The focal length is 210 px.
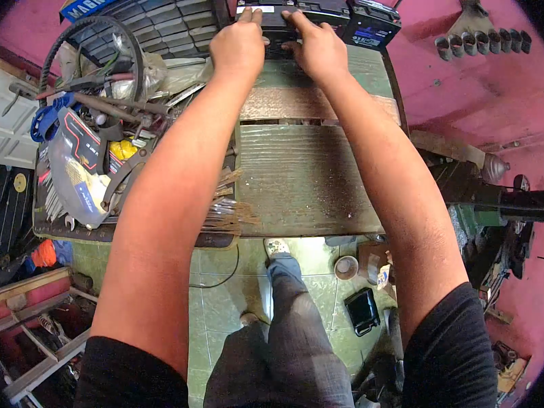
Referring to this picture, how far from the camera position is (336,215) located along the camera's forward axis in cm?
36.9

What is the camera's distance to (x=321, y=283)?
1.14m

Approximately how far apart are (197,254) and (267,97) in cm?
96.1

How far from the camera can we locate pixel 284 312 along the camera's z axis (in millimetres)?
644

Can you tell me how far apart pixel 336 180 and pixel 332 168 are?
0.02 meters

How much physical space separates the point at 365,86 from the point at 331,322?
1.26 metres

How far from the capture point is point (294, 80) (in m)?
0.36

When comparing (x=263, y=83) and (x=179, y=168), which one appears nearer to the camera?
(x=179, y=168)

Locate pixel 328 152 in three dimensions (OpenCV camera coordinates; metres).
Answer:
(0.104, -0.096, 0.372)

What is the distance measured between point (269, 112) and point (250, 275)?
951mm

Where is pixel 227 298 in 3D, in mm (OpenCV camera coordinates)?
(-252, 546, 1113)

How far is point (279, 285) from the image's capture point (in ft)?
2.79

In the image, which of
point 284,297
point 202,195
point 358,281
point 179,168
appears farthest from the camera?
point 358,281

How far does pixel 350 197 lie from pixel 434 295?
0.25 metres

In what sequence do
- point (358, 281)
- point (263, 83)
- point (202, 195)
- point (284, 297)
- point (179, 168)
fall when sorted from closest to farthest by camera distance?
point (179, 168), point (202, 195), point (263, 83), point (284, 297), point (358, 281)

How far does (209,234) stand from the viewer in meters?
0.34

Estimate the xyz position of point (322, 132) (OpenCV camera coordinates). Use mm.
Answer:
(94, -133, 371)

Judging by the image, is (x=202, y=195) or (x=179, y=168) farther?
(x=202, y=195)

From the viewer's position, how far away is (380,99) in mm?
376

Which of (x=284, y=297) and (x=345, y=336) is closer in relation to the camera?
(x=284, y=297)

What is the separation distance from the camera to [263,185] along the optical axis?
0.36 m

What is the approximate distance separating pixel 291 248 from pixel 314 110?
0.87 metres

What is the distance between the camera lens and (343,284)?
113.7 cm
